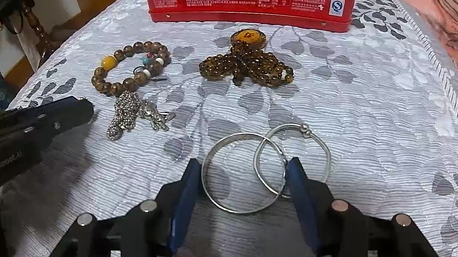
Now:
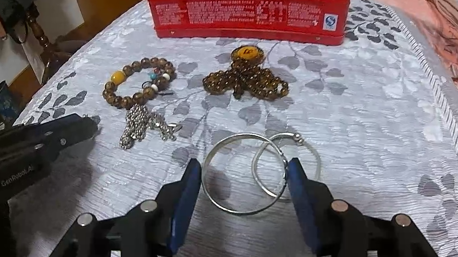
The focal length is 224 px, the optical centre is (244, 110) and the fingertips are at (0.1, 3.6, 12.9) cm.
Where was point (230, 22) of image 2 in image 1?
[230, 4]
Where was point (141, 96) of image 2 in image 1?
[131, 82]
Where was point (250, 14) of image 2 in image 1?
out of view
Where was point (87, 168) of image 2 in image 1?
[72, 161]
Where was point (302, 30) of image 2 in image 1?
[307, 15]
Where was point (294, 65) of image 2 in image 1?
[298, 51]
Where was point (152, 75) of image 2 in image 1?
[144, 60]
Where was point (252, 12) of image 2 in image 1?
out of view
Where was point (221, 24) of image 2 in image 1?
[220, 7]
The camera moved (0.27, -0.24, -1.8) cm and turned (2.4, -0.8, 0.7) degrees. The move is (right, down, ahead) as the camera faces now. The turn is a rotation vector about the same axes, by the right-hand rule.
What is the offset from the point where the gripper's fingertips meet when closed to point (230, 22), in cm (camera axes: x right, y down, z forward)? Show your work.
Same point in image 1: (230, 4)
Lens distortion: small
Without the rotation = (230, 4) rotated by (-2.4, 0.8, -0.7) degrees = (232, 16)
Parallax in y = 16 − 22 = -6 px, too small to triangulate
Depth by eye ≈ 24.5 cm
Right of the camera ≈ -1.7 cm
Down from the camera ≈ -10.2 cm
Offset = (right, down, depth) − fingertips = (-1.7, -10.2, 24.5) − (0.1, 3.6, 12.9) = (-1.8, -13.8, 11.6) cm
Is that point where the fingertips would close? no
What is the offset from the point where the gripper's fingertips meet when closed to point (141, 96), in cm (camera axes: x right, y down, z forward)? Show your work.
Same point in image 1: (131, 82)
Lens distortion: too large to triangulate
Depth by eye ≈ 18.7 cm
Right of the camera ≈ -9.4 cm
Down from the camera ≈ -1.3 cm
Offset = (right, down, depth) − fingertips = (-9.4, -1.3, 18.7) − (0.1, 3.6, 12.9) = (-9.5, -4.9, 5.8) cm
Is that point where the fingertips would close? no
